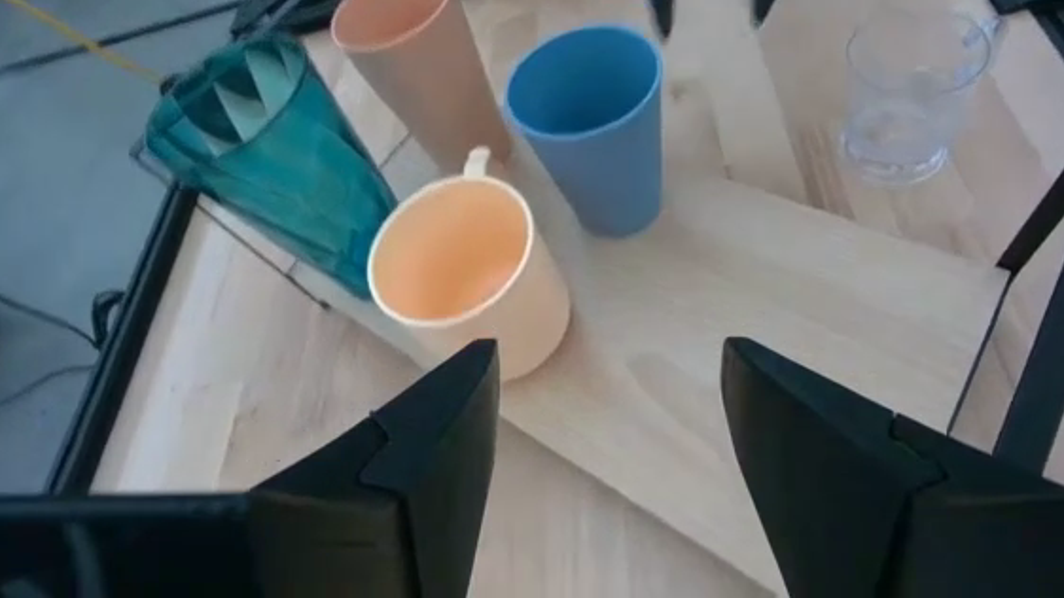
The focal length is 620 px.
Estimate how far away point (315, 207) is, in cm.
32.0
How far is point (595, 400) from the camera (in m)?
0.324
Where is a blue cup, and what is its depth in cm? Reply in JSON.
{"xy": [584, 87], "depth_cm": 34.7}
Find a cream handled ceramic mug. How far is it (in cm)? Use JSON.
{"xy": [466, 284], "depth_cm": 35.0}
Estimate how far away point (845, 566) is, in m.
0.070
